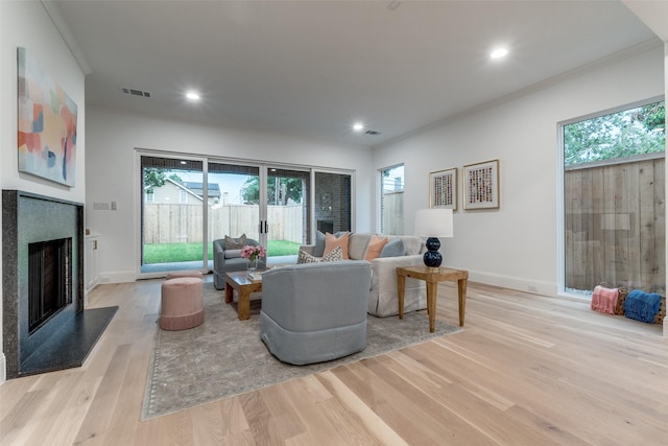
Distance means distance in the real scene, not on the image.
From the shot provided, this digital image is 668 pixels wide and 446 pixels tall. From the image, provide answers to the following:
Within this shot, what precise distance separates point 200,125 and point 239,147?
0.77 metres

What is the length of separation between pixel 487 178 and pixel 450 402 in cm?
383

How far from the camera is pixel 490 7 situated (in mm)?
2455

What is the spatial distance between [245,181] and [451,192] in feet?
13.1

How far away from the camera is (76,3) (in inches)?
96.8

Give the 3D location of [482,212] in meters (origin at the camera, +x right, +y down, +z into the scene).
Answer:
(2.41, -0.17, 4.63)

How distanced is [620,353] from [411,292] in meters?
1.68

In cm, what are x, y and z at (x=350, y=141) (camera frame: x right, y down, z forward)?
(38, -189, 665)

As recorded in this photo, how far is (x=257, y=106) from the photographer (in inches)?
181

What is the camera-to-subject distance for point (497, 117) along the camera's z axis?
4.42m

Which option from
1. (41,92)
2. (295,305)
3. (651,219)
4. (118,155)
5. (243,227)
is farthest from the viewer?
(243,227)

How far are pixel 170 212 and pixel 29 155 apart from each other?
10.4 feet

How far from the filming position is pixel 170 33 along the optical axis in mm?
2826

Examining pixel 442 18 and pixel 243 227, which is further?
pixel 243 227

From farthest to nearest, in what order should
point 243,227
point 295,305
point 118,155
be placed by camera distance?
point 243,227 → point 118,155 → point 295,305

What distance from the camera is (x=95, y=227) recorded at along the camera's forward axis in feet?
15.1

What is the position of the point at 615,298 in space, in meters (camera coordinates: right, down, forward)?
(3.02, 0.81, 3.07)

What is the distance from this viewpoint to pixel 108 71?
3535 mm

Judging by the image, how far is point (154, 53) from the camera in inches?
124

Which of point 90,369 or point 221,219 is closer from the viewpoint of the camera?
point 90,369

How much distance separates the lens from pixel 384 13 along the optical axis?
8.27 feet

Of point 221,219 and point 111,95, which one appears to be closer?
point 111,95

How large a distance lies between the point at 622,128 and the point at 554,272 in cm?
184
